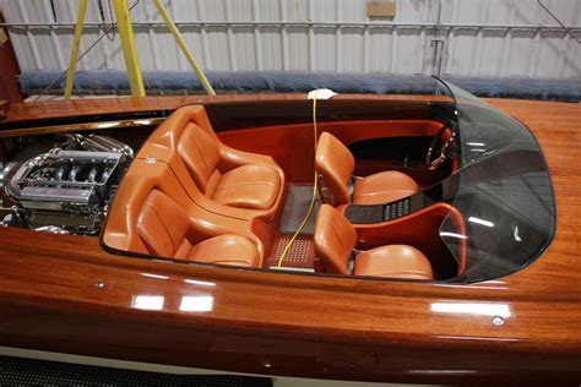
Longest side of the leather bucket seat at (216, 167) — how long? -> Around 1.02 meters
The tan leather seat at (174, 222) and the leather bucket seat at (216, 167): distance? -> Around 1.01 meters
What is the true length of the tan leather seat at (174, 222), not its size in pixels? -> Around 0.96 meters
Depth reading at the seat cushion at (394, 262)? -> Around 4.23 meters
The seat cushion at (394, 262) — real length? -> Around 0.45 meters
